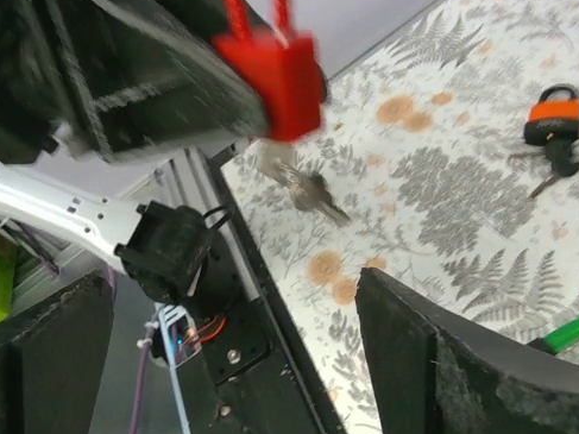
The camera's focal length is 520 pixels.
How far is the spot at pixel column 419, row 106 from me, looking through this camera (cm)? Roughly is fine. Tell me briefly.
Somewhere near 62 centimeters.

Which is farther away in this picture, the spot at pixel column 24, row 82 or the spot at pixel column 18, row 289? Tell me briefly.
The spot at pixel column 18, row 289 is farther.

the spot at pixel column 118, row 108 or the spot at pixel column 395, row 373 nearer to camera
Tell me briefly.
It's the spot at pixel column 395, row 373.

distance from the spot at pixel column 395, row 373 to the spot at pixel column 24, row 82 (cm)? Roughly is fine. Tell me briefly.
That's roughly 24 centimeters.

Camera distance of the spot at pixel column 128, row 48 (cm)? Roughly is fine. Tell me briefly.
Close to 18 centimeters.

